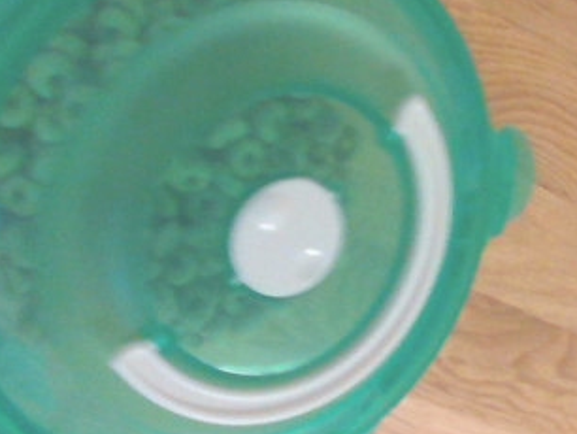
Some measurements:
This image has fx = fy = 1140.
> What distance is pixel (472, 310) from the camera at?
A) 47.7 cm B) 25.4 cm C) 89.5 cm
A
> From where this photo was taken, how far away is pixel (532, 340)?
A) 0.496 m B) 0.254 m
A
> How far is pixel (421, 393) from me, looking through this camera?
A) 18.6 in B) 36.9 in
A
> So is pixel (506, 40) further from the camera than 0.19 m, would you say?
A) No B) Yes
B
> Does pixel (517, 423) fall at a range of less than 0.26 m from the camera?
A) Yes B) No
B
